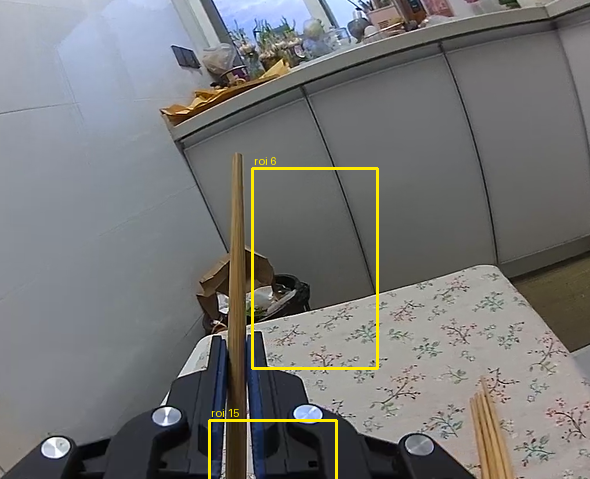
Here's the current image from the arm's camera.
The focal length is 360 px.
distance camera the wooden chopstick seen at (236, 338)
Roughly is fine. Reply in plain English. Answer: The estimated depth of the wooden chopstick seen at (236, 338) from the camera is 12 cm.
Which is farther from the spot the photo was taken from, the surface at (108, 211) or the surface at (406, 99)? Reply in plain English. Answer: Of the surface at (108, 211) and the surface at (406, 99), the more remote from the camera is the surface at (406, 99).
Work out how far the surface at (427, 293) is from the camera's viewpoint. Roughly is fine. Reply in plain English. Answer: The distance between the lens and the surface at (427, 293) is 57 cm.
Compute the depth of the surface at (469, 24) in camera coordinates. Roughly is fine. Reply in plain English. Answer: Looking through the camera, the surface at (469, 24) is about 74 cm away.
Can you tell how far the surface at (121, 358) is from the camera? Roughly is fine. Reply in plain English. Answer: The camera is separated from the surface at (121, 358) by 60 cm.
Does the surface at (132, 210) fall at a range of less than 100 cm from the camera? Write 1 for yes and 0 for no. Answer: 1
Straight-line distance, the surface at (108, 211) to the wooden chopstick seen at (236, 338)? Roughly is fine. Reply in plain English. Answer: The estimated distance from the wooden chopstick seen at (236, 338) to the surface at (108, 211) is 68 cm.
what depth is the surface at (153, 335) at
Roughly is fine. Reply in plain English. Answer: The surface at (153, 335) lies at roughly 71 cm from the camera.
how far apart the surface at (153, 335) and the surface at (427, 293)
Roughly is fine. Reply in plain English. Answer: Measured in 3D, the distance from the surface at (153, 335) to the surface at (427, 293) is 56 cm.
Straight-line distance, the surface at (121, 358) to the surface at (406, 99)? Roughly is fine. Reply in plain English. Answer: As the crow flies, the surface at (121, 358) to the surface at (406, 99) is 91 cm.
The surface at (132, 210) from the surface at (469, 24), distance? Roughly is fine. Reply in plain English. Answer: The distance separating the surface at (132, 210) and the surface at (469, 24) is roughly 99 cm.
